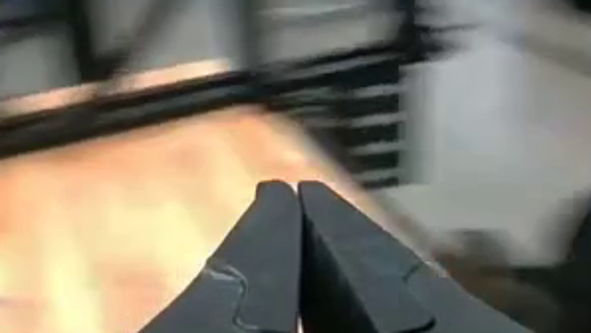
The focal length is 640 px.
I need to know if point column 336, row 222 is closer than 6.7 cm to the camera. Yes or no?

No

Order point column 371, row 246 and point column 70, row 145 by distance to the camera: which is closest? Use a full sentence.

From the camera's viewpoint, the closer of point column 371, row 246 and point column 70, row 145 is point column 371, row 246.

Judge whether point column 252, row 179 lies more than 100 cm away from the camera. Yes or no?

No

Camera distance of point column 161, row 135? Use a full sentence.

In this image, the depth of point column 161, row 135 is roughly 79.5 cm.

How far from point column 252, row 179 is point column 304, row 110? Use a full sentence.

The distance separating point column 304, row 110 and point column 252, row 179 is roughly 22.9 cm.

